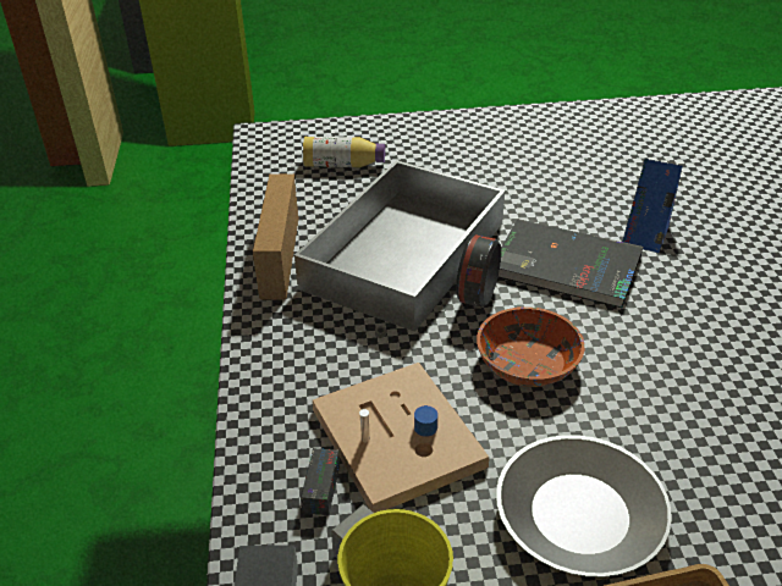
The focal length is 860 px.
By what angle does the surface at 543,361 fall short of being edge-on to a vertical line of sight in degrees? 90 degrees
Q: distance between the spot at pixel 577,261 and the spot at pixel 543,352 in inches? 6.7 inches
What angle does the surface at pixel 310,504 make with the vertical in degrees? 2 degrees
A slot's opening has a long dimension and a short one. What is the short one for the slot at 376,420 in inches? 0.6 inches
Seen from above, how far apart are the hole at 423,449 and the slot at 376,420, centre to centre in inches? 2.5 inches
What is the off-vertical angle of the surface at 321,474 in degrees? 90 degrees
